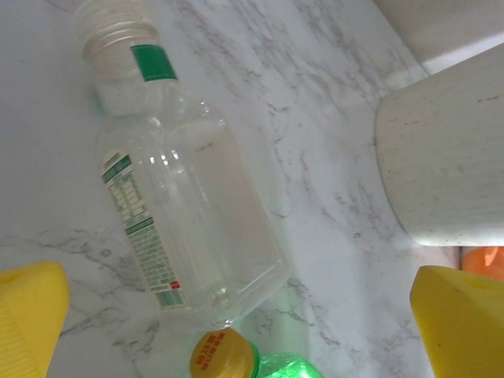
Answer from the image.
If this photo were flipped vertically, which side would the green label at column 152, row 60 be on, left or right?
left

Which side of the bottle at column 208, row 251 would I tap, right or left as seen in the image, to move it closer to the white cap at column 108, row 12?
right

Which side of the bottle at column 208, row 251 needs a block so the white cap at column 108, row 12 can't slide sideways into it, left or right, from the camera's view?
left

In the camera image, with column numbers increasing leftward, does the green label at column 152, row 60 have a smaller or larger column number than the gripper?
larger

